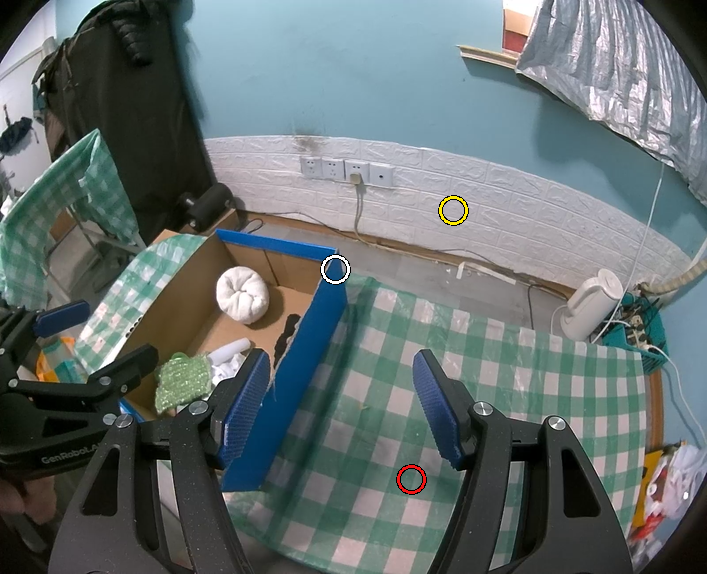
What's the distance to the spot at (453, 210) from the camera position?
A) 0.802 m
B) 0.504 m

A)

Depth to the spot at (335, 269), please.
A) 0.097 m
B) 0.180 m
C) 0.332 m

C)

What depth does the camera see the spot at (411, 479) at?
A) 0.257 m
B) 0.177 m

A)

